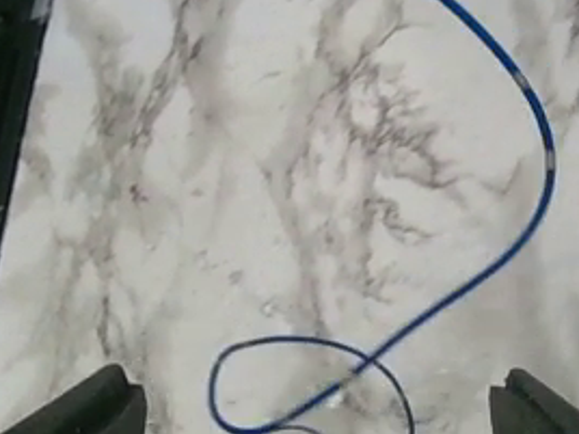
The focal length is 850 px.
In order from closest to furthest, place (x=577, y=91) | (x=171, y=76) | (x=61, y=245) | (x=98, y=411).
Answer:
(x=98, y=411) → (x=577, y=91) → (x=61, y=245) → (x=171, y=76)

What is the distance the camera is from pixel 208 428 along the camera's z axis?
0.338 metres

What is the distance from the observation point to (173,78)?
451 mm

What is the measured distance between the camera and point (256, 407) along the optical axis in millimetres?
335

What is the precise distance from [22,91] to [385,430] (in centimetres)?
29.9

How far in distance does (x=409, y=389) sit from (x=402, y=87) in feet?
0.480

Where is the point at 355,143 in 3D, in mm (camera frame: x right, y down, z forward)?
(30, -33, 385)

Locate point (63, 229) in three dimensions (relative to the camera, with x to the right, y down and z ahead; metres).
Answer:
(-0.111, 0.007, 0.425)

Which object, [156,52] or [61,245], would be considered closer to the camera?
[61,245]

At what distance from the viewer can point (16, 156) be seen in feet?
1.533

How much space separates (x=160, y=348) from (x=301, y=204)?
88 millimetres

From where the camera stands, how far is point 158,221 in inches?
15.94

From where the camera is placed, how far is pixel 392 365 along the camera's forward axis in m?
0.322

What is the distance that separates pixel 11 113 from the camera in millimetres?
484

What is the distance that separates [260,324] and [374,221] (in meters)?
0.065

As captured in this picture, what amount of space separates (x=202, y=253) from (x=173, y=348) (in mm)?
46

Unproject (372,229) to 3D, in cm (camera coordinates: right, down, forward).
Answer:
(3.5, 0.6, 35.7)

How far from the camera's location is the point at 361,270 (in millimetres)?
349

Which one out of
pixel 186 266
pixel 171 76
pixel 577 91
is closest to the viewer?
pixel 577 91

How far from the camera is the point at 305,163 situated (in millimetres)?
389

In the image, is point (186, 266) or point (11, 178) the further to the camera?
point (11, 178)

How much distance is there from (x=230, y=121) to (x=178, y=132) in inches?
1.12
